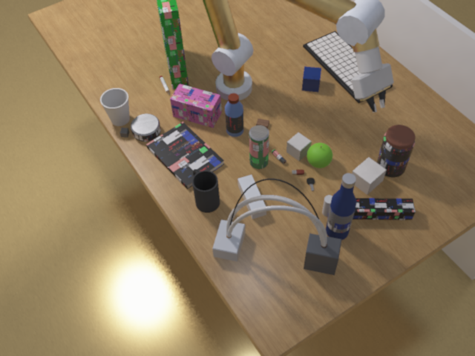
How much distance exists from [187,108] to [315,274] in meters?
0.611

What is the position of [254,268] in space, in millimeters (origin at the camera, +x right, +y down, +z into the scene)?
(41, 226, 1393)

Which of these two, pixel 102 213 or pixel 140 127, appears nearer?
pixel 140 127

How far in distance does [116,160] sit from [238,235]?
1147mm

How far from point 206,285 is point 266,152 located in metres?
0.728

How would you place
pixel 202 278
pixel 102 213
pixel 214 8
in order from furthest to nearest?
pixel 102 213, pixel 202 278, pixel 214 8

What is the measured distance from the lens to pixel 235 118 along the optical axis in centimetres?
157.7

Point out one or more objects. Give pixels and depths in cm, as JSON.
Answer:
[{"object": "jar", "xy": [396, 150], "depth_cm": 144.5}, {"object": "box", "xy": [196, 105], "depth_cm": 161.5}]

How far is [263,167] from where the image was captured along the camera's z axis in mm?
1563

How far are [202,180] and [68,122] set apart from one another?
1274mm

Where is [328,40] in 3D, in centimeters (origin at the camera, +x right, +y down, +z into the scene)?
(30.0, -45.5, 185.3)

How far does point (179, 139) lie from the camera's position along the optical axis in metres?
1.623

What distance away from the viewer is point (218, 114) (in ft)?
5.499

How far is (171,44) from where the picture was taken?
5.312ft

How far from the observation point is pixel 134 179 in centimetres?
233.4

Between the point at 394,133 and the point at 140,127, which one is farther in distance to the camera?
the point at 140,127

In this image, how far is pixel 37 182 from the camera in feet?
7.682

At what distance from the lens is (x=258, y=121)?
1661mm
